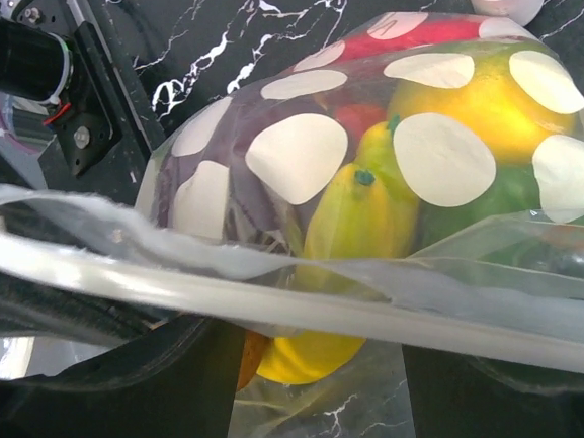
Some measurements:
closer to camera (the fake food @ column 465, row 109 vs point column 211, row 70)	fake food @ column 465, row 109
